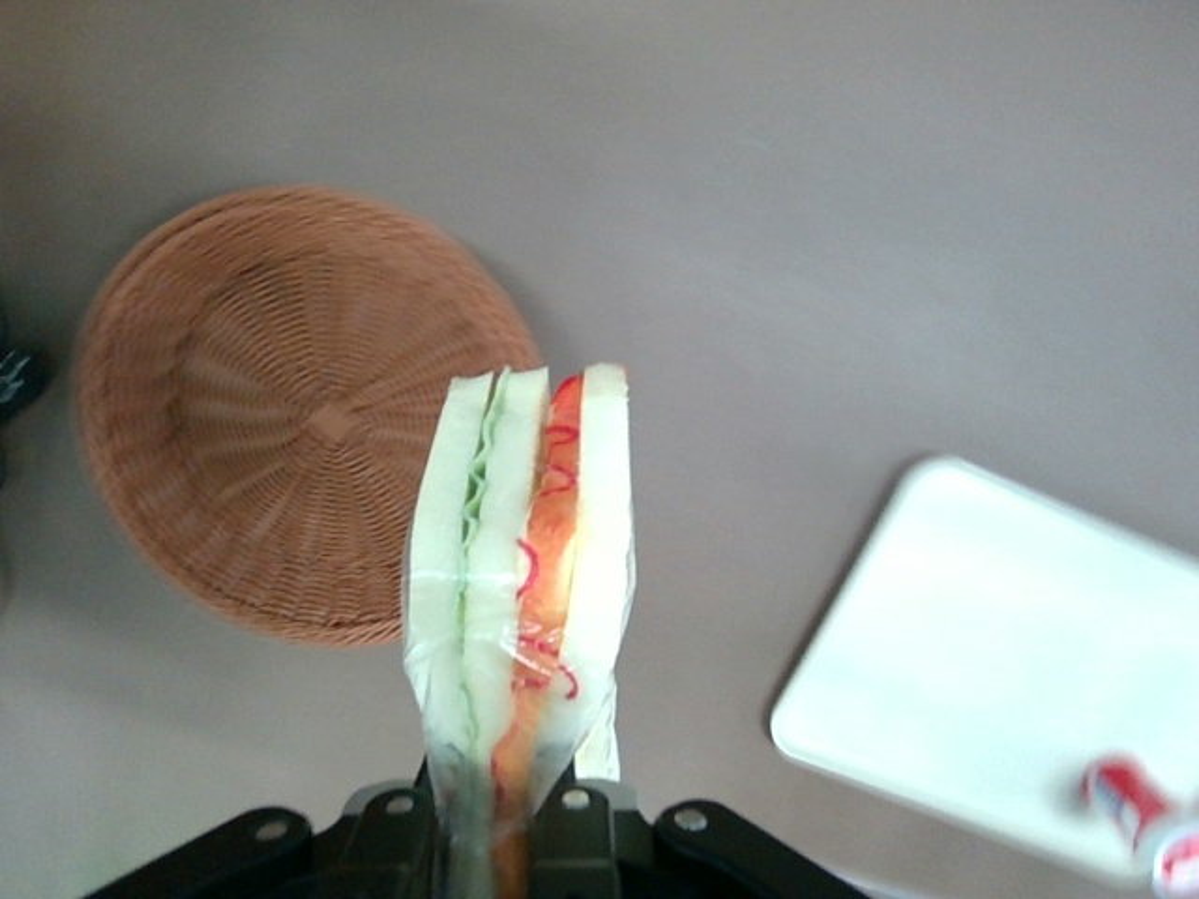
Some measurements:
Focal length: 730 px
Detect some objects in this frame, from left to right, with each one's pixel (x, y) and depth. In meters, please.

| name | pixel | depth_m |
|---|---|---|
| brown wicker basket | [263, 379] | 0.485 |
| white tray | [991, 639] | 0.557 |
| red soda can | [1117, 787] | 0.570 |

